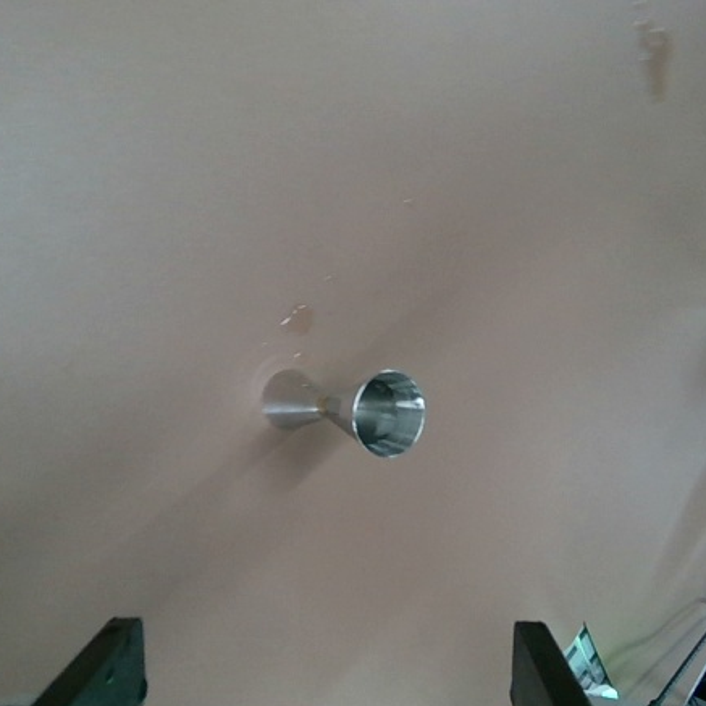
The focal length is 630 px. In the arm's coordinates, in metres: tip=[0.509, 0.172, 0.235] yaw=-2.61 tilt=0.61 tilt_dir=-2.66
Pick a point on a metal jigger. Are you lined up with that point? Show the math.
Metal jigger: at (382, 412)
Going straight down, the gripper lands at: (112, 465)
Offset right in the image ~ 0.139 m
Offset up in the image ~ 0.026 m
Image right, in the arm's axes = (cos(yaw), sin(yaw)) = (cos(-2.61), sin(-2.61)) = (-0.862, -0.507)
Image up, in the arm's axes = (-sin(yaw), cos(yaw)) = (0.507, -0.862)
Move = offset right * image right + offset up * image up = 0.139 * (-0.862, -0.507) + 0.026 * (0.507, -0.862) = (-0.107, -0.093) m
New position = tip + move = (0.509, 0.172) + (-0.107, -0.093) = (0.402, 0.079) m
Distance to move = sqrt((-0.107)**2 + (-0.093)**2) = 0.142 m
Lined up (within 0.02 m)? 0.142 >= 0.02, so no
